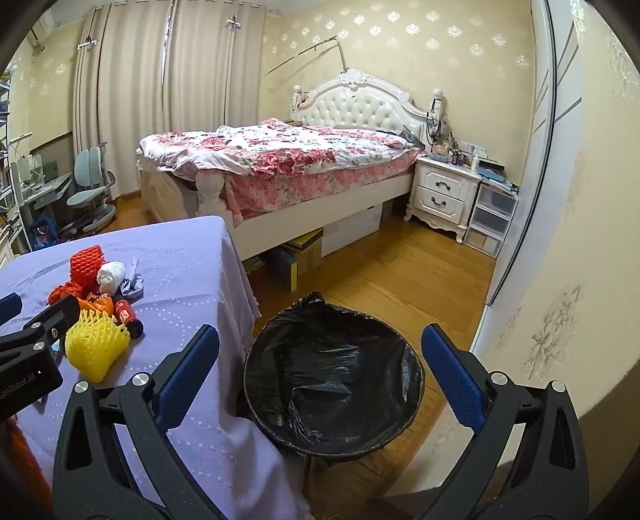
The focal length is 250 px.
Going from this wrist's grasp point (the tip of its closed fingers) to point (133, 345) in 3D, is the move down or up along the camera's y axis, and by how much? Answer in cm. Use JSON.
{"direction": "down", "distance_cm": 5.5}

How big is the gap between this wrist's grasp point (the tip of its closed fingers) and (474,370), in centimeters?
8.1

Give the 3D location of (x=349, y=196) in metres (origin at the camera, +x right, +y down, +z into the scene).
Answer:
(0.155, -0.337, 1.296)

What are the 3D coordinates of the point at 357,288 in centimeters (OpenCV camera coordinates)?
(18.4, 14.7, 122.1)

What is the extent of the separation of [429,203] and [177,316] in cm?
188.9

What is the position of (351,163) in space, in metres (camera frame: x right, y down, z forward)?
(0.147, -0.466, 1.144)

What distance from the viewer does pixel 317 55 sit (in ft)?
7.383

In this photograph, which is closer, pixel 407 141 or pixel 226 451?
pixel 226 451

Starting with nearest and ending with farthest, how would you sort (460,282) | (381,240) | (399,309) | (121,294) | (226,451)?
(226,451) < (121,294) < (399,309) < (460,282) < (381,240)

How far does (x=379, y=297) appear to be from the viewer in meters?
1.169

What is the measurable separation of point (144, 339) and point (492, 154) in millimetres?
2345

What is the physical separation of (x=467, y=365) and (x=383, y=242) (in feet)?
5.296

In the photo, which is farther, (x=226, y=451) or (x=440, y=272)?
(x=440, y=272)

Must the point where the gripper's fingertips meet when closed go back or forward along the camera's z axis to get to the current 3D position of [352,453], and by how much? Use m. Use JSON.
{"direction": "forward", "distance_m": 0.095}

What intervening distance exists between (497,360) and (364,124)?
240.2 cm

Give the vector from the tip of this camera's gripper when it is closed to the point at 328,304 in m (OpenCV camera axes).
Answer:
(0.012, 0.045, 0.304)

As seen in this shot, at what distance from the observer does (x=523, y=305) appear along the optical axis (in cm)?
39.3

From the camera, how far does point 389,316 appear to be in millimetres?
1068

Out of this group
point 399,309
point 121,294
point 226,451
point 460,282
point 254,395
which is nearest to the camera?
point 226,451

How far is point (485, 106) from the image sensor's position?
4.713 feet

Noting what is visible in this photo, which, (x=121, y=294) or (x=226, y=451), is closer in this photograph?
(x=226, y=451)

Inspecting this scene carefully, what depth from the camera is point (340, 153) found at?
109.7 cm

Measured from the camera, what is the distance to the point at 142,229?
40.9cm

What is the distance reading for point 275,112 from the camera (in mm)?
3040

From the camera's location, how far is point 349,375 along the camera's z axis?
1.312ft

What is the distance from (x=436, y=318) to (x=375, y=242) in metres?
0.704

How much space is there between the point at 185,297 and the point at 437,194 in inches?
72.80
